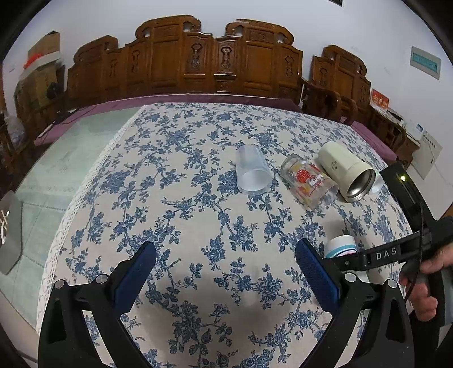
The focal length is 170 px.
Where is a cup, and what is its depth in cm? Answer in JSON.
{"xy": [254, 174], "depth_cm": 28.0}
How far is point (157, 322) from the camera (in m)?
0.149
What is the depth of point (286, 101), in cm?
112.9
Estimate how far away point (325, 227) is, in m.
0.264
